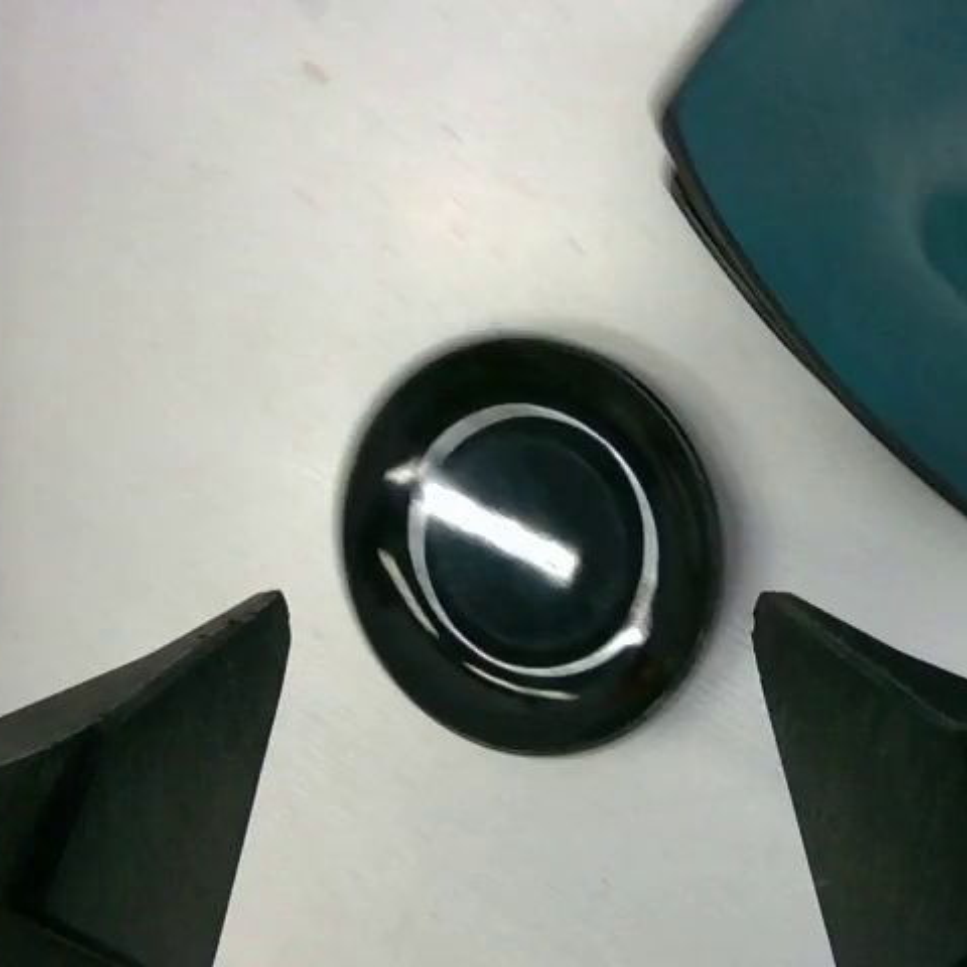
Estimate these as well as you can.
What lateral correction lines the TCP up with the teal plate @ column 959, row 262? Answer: right by 116mm
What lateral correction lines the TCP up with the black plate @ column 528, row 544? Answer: right by 3mm
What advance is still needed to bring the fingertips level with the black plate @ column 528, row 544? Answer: 94mm
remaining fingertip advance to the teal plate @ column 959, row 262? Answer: 98mm
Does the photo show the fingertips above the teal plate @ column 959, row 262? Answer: no
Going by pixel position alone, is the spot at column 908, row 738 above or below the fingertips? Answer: below
